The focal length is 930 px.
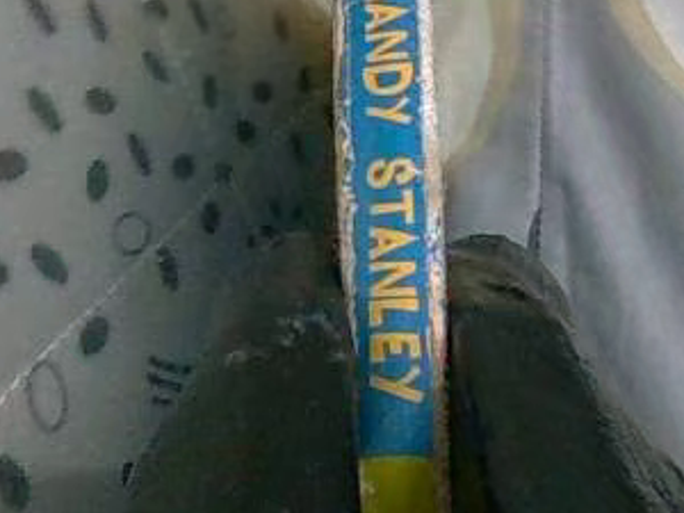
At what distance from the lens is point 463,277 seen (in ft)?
0.26

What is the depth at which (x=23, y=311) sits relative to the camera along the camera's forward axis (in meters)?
0.12

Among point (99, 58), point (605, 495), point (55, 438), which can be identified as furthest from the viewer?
point (99, 58)

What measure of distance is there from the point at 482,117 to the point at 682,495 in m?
0.18

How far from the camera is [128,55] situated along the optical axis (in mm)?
143

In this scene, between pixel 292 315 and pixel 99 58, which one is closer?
pixel 292 315

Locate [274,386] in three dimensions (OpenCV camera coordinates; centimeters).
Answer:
(-0.5, 0.9, 6.5)

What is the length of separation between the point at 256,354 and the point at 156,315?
0.234 ft

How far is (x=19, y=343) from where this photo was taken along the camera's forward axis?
4.51 inches

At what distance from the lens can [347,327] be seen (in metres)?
0.07

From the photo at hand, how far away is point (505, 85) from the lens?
0.826ft

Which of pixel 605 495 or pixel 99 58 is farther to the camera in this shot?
pixel 99 58

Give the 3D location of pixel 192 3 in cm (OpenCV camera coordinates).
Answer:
(-2.6, -4.4, 16.0)

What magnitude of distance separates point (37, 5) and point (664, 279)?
15.3cm

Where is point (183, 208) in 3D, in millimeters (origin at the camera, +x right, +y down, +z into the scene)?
(-25, -8, 148)

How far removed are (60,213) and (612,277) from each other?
0.469 feet

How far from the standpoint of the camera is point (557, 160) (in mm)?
240

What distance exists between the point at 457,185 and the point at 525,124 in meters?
0.03

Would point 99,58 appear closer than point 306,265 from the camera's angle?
No

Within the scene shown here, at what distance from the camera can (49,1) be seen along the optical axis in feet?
0.43

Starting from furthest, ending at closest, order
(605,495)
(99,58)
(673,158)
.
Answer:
(673,158), (99,58), (605,495)

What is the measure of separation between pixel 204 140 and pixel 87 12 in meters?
0.03

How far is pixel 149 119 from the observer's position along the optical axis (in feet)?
0.48
